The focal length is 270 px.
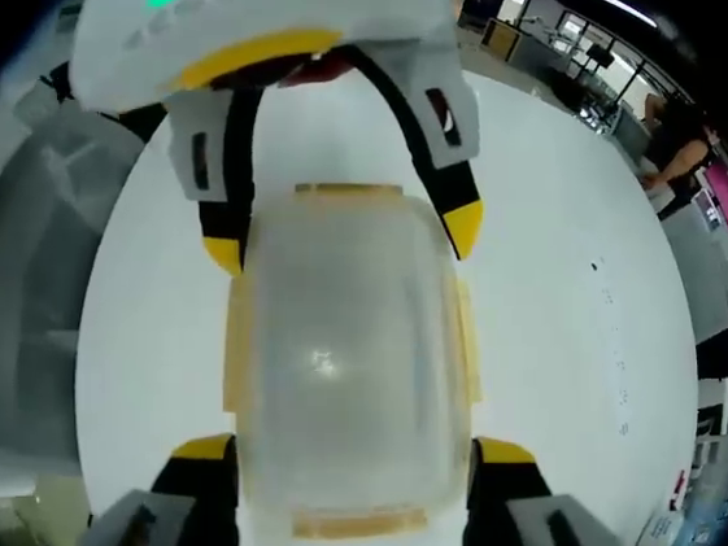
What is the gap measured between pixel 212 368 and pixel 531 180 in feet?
1.328

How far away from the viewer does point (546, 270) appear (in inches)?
9.33

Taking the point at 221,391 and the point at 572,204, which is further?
the point at 572,204

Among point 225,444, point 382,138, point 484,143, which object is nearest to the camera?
point 225,444

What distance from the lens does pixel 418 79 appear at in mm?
70

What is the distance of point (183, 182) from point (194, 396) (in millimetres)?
148

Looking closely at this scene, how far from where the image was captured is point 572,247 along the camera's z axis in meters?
0.261

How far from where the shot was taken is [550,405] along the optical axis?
0.179 meters

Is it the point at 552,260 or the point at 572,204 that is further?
the point at 572,204

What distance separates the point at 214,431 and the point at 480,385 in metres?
0.199

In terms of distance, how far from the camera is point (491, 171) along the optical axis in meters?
0.287

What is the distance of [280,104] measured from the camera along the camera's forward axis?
30.5 centimetres

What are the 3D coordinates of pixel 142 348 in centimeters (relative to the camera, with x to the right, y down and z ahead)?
(-18.0, 5.5, 16.1)

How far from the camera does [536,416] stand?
0.174m

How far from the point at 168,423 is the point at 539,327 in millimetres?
322

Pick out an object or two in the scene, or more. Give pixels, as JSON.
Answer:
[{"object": "person", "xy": [679, 138]}]

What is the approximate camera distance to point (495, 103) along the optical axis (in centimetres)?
39.4

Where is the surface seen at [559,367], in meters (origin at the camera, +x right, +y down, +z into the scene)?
(0.185, 0.081, 0.195)
